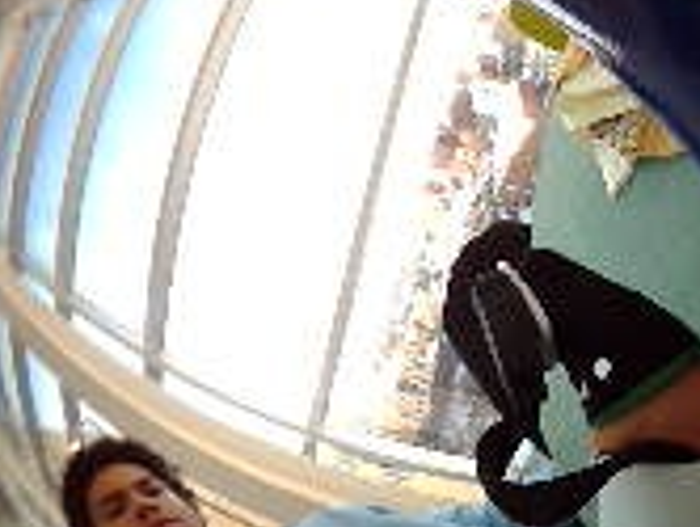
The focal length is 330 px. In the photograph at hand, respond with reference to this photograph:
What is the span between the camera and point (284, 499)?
124.3cm

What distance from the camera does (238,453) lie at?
4.645ft

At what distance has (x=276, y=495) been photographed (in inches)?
49.28

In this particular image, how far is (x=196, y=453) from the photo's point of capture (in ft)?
4.389
